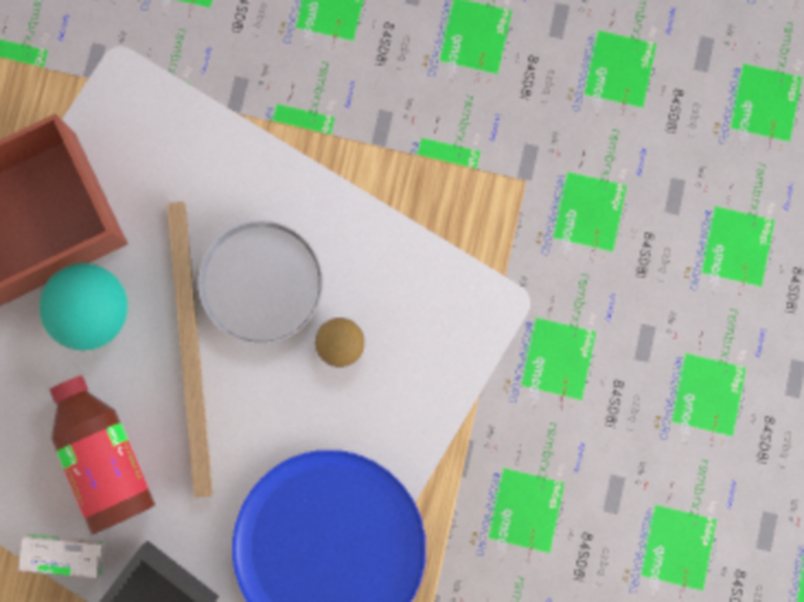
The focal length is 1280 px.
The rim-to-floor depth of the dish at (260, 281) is 20 mm.
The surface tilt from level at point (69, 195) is 0°.
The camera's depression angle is 85°.
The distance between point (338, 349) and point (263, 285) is 90 mm.
